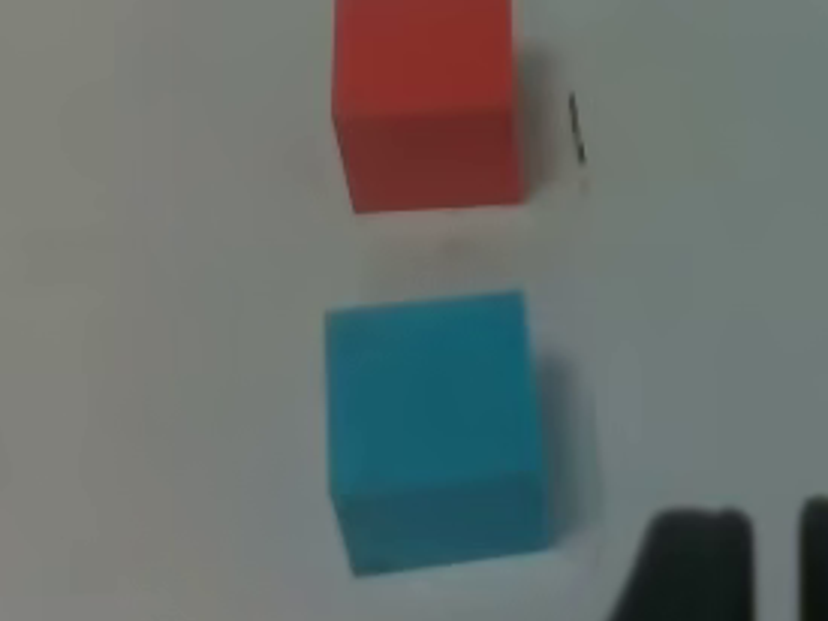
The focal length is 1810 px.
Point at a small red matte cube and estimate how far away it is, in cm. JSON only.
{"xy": [423, 55], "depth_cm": 39.6}
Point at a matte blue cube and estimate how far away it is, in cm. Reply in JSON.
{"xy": [435, 441], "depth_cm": 34.4}
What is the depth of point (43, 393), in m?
0.388
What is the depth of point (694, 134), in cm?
43.4
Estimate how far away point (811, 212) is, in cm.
42.0
